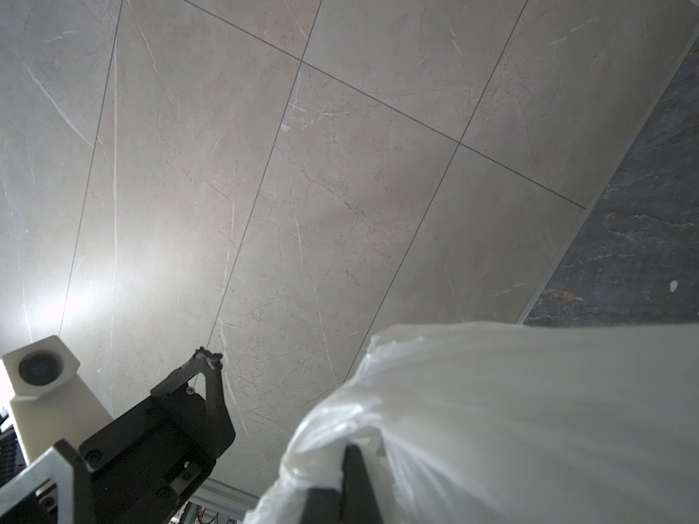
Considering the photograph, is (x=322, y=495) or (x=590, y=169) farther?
(x=590, y=169)

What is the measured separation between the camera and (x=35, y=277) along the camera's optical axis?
0.548 meters

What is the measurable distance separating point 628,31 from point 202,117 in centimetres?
58.8

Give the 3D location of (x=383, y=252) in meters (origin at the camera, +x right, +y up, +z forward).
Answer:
(0.053, 0.013, 0.525)

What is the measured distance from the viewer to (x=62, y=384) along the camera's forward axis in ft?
0.668

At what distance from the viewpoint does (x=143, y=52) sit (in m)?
0.467

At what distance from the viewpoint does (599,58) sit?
453 millimetres

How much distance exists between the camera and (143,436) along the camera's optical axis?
0.201 m

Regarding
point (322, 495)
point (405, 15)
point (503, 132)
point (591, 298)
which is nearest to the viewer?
point (322, 495)

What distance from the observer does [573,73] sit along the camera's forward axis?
0.459 m

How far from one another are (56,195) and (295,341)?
0.434 metres

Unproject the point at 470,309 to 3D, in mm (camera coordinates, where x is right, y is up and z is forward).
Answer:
(199, -74, 545)

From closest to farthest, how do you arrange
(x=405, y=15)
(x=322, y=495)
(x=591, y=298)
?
(x=322, y=495), (x=591, y=298), (x=405, y=15)

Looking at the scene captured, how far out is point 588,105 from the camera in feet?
1.536

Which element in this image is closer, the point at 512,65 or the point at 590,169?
the point at 512,65

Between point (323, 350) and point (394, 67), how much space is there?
1.383 ft

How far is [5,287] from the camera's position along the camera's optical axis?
1.816 ft

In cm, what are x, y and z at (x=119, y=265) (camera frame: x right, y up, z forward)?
(-38.1, -0.6, 54.0)

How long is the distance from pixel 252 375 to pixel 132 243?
0.285 metres

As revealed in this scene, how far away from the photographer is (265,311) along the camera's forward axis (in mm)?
554

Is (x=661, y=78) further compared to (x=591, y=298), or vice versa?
(x=661, y=78)

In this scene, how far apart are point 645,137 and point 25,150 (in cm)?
84.5

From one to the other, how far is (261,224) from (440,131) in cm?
29.9
